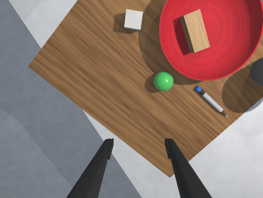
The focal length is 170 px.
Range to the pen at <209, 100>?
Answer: 36.2 centimetres
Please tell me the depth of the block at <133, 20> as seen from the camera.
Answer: 30.1 centimetres
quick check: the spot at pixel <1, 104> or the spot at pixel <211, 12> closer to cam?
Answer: the spot at pixel <211, 12>
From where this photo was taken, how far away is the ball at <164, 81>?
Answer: 32.4 centimetres
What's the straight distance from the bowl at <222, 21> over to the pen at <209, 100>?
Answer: 16.2 centimetres
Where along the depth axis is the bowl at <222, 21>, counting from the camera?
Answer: 31.8 centimetres
